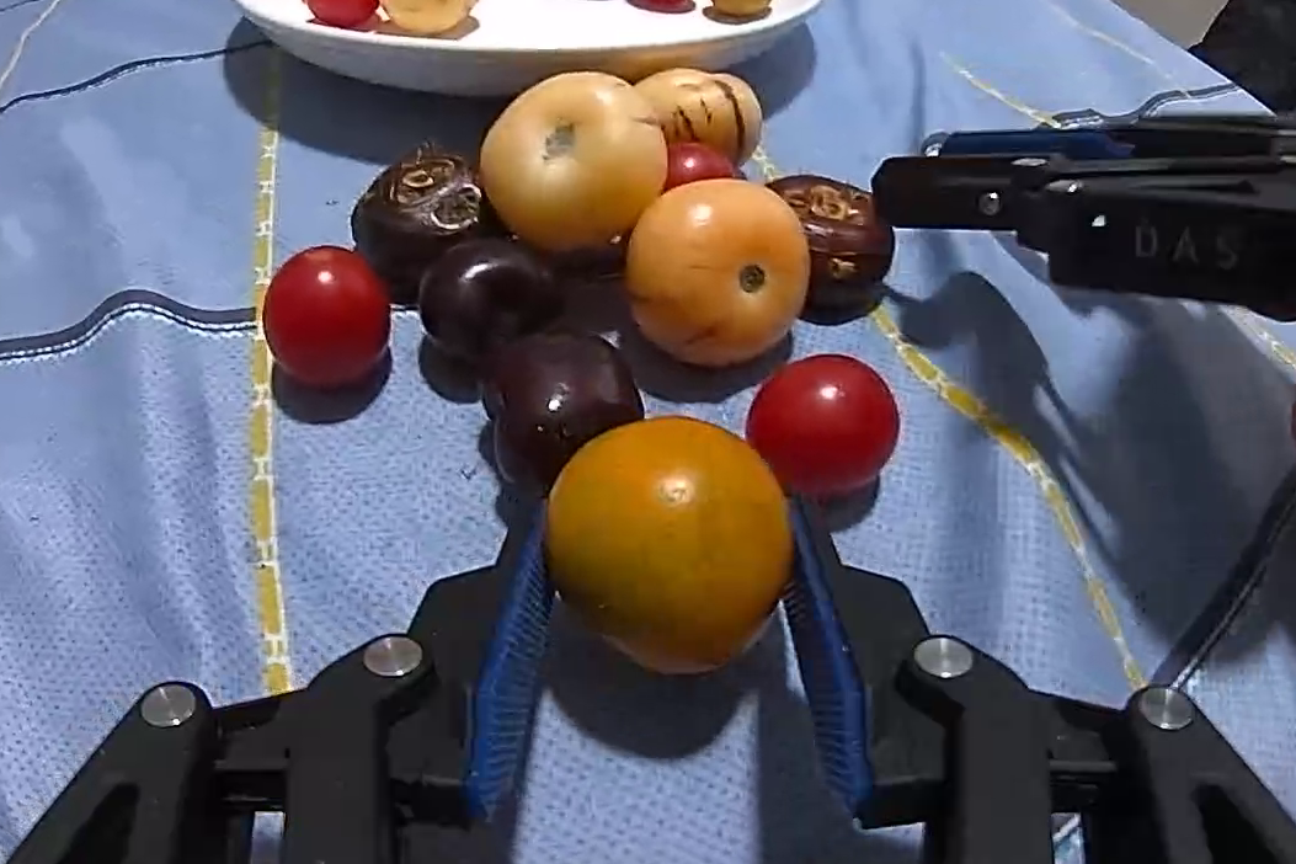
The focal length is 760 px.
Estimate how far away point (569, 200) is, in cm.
16.3
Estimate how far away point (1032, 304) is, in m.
0.201
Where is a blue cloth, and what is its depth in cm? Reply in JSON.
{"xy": [84, 420], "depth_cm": 14.0}
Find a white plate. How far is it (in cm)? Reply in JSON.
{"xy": [630, 48], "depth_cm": 21.2}
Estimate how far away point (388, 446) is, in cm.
15.3
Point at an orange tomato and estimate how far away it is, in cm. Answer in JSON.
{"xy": [665, 515], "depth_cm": 9.7}
